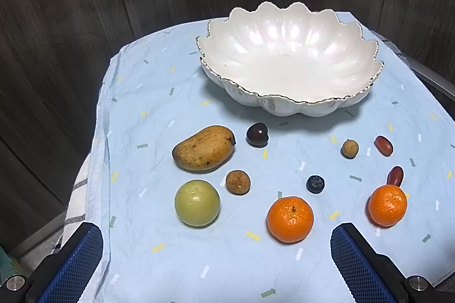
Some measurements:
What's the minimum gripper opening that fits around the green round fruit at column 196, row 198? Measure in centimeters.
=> ~4.5 centimeters
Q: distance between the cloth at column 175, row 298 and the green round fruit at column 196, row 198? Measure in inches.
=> ~4.0 inches
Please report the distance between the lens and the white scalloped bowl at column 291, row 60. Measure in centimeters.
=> ~45.0 centimeters
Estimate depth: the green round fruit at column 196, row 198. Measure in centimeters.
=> ~26.5 centimeters
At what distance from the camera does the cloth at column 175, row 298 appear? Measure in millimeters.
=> ~237 millimeters
